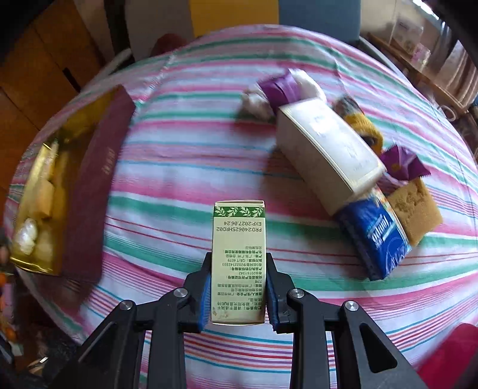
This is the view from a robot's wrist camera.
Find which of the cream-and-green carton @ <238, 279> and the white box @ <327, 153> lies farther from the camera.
The white box
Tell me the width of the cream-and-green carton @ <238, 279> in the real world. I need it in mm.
30 mm
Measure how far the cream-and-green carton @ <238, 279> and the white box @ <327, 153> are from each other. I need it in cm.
12.2 cm
